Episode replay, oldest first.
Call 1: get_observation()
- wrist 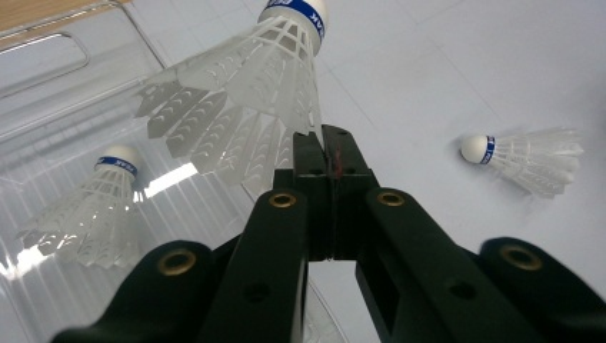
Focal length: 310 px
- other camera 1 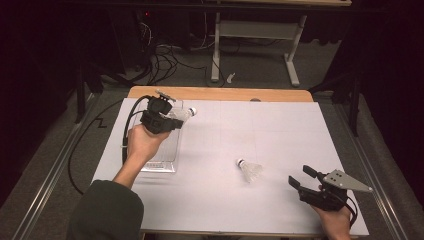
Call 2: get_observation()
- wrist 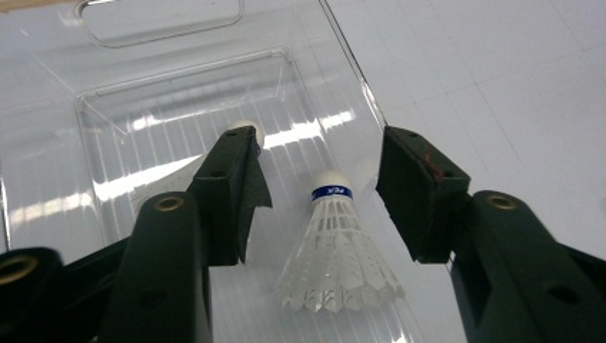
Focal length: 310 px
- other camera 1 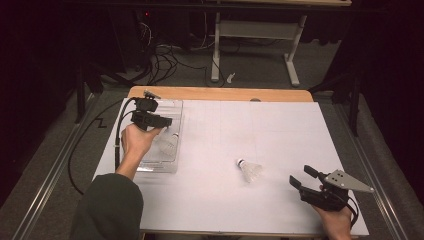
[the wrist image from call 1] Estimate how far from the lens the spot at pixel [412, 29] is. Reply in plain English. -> The camera sees the spot at pixel [412, 29] at a depth of 0.326 m.
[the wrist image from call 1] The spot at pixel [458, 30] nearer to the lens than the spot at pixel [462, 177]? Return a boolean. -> False
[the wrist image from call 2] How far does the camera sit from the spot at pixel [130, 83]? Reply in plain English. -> Looking through the camera, the spot at pixel [130, 83] is about 0.213 m away.
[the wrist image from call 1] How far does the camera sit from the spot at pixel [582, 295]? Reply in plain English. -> The spot at pixel [582, 295] lies at roughly 0.053 m from the camera.
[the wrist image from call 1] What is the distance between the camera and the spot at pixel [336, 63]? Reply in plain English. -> The spot at pixel [336, 63] is at a depth of 0.297 m.
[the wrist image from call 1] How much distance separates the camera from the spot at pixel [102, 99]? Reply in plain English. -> The depth of the spot at pixel [102, 99] is 0.249 m.
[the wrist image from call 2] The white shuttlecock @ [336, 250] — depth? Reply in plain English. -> Relative to the camera, the white shuttlecock @ [336, 250] sits at a depth of 0.151 m.
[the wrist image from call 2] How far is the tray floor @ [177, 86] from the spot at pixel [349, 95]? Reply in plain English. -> Straight-line distance, the tray floor @ [177, 86] to the spot at pixel [349, 95]: 0.124 m.
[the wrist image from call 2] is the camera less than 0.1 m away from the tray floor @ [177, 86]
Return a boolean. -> False
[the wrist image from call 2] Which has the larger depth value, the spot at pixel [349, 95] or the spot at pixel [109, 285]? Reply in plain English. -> Comparing the spot at pixel [349, 95] with the spot at pixel [109, 285], the object at greater depth is the spot at pixel [349, 95].
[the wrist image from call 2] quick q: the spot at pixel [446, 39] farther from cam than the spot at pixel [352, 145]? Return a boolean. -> True
